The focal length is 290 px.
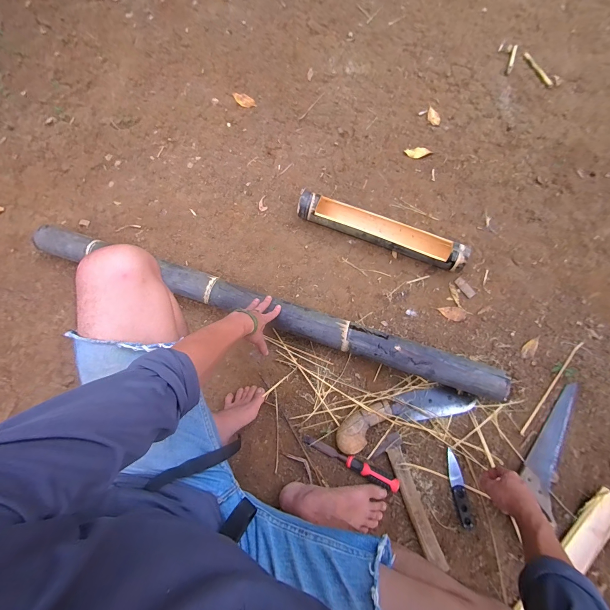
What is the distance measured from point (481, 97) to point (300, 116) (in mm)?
674

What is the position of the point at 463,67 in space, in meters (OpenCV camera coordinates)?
(0.615, -0.923, 1.131)

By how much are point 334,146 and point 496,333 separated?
31.13 inches

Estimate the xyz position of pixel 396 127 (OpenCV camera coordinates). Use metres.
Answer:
(0.324, -0.633, 1.038)

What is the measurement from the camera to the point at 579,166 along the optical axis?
3.325ft

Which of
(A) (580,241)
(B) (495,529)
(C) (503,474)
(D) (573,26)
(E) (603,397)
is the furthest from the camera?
(D) (573,26)

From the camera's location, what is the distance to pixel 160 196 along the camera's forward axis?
956 millimetres

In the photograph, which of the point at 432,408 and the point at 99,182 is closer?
the point at 432,408

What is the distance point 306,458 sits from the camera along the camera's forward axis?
709mm

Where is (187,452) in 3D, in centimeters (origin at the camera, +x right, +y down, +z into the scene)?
(-19.1, 23.9, 47.2)

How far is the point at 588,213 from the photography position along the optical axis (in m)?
0.944

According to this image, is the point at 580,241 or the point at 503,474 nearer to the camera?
the point at 503,474

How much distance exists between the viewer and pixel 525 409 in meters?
0.744

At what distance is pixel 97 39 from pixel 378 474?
1.853 meters

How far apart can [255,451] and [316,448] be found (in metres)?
0.152

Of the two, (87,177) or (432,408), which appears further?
(87,177)

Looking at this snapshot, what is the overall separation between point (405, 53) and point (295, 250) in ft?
3.109

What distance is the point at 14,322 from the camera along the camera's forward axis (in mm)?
834

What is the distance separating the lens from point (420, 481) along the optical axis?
683 mm

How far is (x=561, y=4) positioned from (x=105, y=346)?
2111 millimetres

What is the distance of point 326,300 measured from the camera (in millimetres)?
850

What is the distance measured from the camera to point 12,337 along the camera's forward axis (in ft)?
2.657

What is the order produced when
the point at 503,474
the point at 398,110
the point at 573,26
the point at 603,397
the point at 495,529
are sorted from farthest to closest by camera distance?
the point at 573,26 → the point at 398,110 → the point at 603,397 → the point at 495,529 → the point at 503,474
